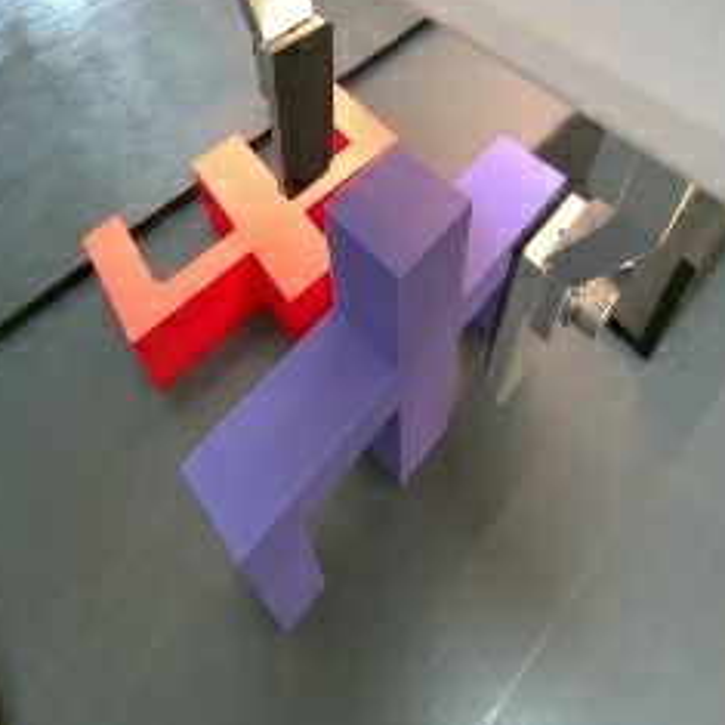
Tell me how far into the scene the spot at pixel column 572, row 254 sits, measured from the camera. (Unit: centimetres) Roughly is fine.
Maybe 10 centimetres.

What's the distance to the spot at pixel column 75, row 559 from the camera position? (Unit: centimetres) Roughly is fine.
It's about 20 centimetres away.

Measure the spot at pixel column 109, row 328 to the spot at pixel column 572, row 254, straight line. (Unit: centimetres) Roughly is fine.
Straight line: 24 centimetres.

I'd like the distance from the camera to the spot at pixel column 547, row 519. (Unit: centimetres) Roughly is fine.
It's about 20 centimetres away.

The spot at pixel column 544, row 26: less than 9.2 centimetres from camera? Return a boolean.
True

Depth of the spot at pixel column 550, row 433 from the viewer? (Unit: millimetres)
Its depth is about 213 millimetres.

